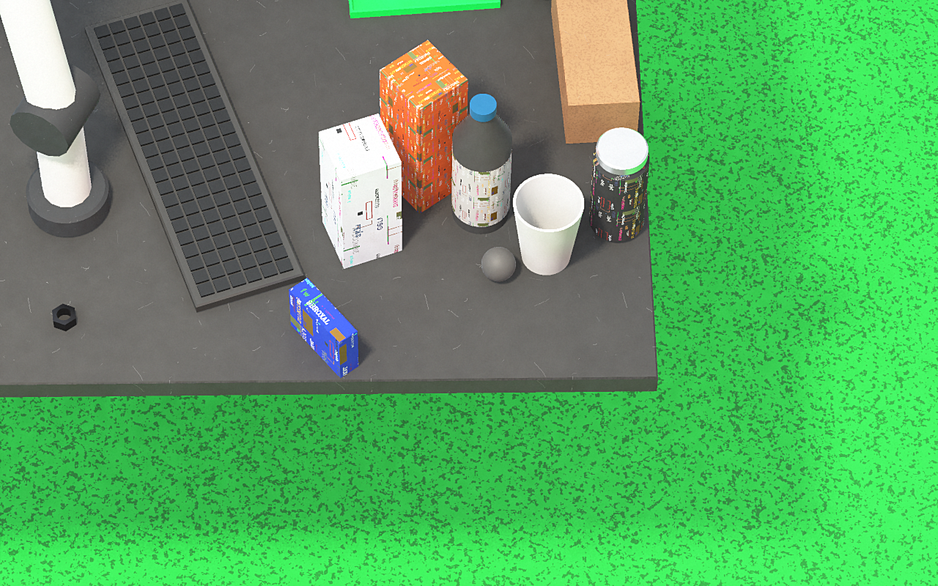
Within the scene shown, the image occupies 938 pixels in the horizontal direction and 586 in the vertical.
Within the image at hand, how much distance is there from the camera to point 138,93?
158.12 inches

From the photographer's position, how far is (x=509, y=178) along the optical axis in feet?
12.71

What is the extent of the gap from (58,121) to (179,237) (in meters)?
0.23

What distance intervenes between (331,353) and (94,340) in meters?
0.28

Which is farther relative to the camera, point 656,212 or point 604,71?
point 656,212

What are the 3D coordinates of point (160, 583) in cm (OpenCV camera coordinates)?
(-40.6, 38.2, 444.1)

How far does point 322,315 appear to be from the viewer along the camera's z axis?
3772 mm

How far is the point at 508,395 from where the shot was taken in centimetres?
461.0

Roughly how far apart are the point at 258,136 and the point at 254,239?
158mm

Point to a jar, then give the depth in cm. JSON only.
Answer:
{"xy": [619, 184], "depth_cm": 382.1}

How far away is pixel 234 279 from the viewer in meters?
3.87

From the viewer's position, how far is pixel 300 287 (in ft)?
12.44

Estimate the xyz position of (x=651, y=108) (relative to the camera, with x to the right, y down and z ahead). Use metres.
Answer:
(0.264, -0.266, 4.887)

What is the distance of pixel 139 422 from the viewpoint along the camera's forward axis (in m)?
4.58

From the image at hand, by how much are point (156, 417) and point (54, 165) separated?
81.7 centimetres

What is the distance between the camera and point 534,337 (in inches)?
151.42

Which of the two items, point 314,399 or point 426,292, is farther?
point 314,399

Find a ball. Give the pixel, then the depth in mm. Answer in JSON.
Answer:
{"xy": [498, 264], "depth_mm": 3858}
